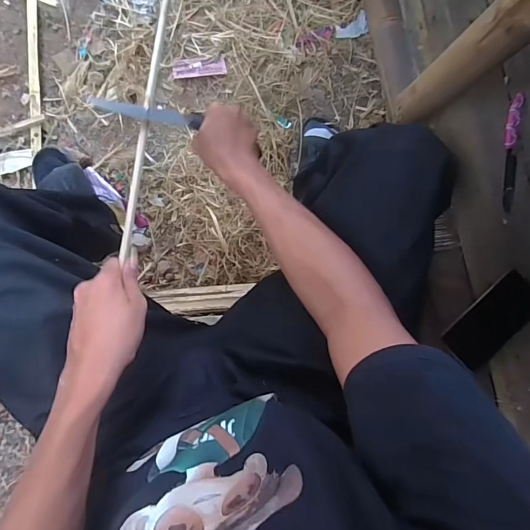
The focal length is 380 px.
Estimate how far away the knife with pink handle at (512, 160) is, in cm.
61.9
